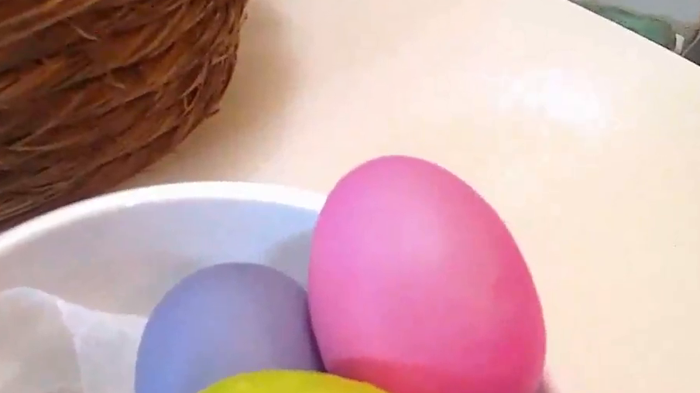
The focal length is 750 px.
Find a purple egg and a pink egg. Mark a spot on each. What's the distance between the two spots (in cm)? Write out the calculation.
Purple egg: pixel (234, 318), depth: about 14.3 cm
Pink egg: pixel (420, 286), depth: about 12.5 cm
Difference in the image plane: about 3.5 cm
Depth difference = 14.3 - 12.5 = 1.8 cm
Distance = sqrt(difference in the image plane^2 + depth difference^2) = sqrt(3.5^2 + 1.8^2) = 3.9 cm
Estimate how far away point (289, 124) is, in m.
0.281
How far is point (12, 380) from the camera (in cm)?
15.8
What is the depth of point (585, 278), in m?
0.237
